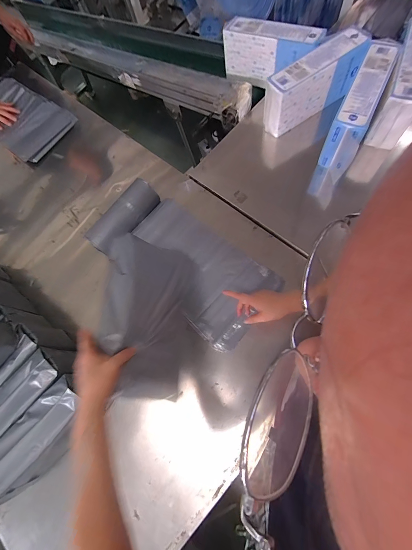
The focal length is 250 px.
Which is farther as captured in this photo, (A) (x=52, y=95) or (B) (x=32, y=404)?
(A) (x=52, y=95)

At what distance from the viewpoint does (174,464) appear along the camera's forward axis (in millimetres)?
635

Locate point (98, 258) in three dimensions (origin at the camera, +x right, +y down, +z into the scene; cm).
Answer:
(-37.0, -5.5, 86.7)

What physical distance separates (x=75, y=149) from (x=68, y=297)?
0.599m

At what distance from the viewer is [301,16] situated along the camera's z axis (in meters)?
1.458

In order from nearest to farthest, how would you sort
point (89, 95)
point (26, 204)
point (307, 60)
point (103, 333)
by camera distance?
point (103, 333)
point (307, 60)
point (26, 204)
point (89, 95)

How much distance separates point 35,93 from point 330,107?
1163 mm

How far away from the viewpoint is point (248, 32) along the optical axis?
0.845m

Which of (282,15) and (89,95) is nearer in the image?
(282,15)

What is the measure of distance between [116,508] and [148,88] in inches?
56.46

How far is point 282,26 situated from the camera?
81.1 centimetres

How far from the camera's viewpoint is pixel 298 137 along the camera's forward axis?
3.207 feet

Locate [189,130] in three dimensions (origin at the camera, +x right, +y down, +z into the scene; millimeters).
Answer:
(-83, -756, 1340)

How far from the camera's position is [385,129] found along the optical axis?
746 mm

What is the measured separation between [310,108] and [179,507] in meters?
1.238

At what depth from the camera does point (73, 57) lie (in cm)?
131.0

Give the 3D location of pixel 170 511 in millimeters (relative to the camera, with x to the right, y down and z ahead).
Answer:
(-87, 580, 593)

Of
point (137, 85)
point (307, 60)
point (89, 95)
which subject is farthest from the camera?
point (89, 95)

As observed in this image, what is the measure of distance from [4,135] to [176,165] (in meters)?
1.307

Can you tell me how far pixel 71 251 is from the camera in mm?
875

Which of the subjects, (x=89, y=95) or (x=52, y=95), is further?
(x=89, y=95)

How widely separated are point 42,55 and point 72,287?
1.592m

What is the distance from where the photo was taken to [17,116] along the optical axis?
3.389 ft
